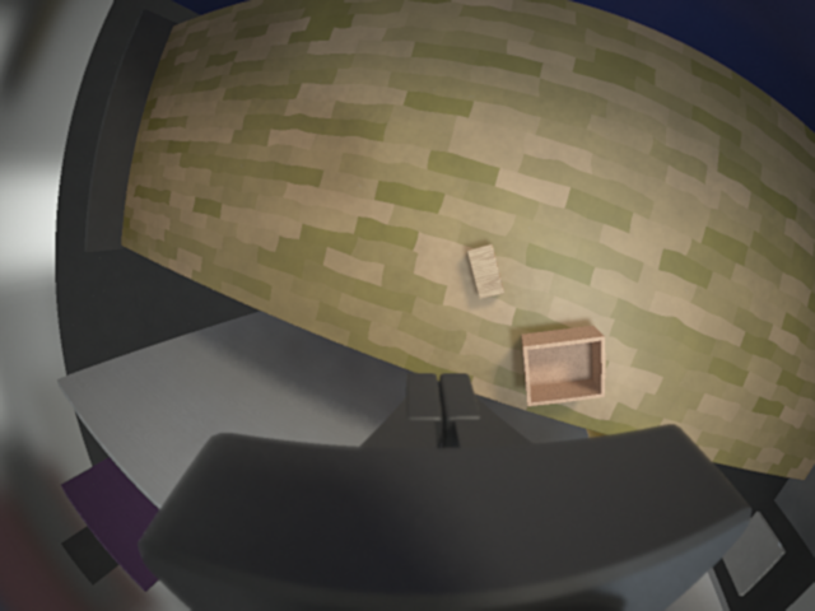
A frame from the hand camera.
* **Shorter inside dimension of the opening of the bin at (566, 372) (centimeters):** 6.9
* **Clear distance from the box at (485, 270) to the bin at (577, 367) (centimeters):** 6.2
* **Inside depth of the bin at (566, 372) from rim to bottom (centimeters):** 5.0
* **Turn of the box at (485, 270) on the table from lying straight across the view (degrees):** 74
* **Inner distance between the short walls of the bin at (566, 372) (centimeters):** 9.0
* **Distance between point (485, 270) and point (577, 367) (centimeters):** 18.0
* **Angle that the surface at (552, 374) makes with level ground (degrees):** 0
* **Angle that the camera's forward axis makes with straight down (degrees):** 20
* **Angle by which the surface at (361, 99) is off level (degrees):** 0
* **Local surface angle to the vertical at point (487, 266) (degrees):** 90
